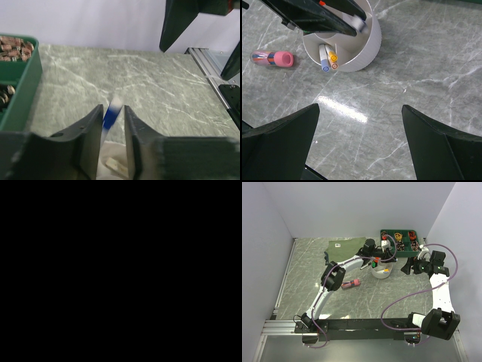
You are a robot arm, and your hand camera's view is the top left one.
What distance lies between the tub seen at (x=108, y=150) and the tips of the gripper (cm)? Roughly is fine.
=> 7 centimetres.
